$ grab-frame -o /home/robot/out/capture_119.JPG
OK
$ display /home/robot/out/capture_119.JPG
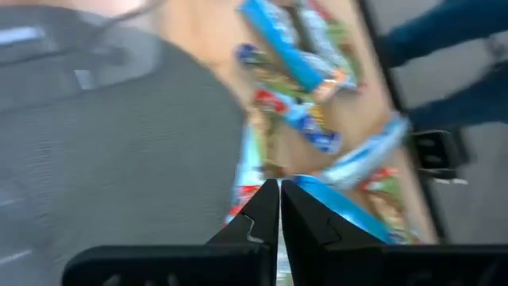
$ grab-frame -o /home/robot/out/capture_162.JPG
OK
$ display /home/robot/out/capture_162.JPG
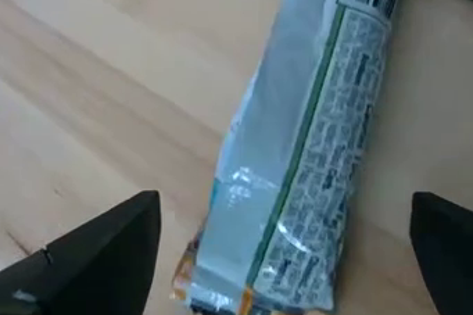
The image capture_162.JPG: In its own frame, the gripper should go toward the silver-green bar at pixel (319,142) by 0.2 in to the right and 0.8 in up.
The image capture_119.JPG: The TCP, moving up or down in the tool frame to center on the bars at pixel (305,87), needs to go 0.9 in up.
